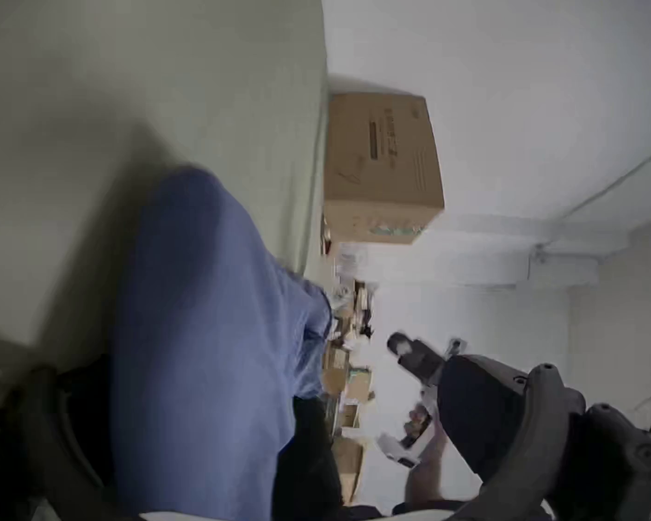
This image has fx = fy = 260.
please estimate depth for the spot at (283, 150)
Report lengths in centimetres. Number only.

27.0

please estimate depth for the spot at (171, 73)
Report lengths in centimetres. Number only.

7.0

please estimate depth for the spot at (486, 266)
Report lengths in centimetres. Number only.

281.7

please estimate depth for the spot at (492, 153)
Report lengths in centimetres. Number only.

140.8

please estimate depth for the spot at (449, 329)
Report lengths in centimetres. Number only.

289.1

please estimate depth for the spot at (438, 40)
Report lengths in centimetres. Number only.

74.6

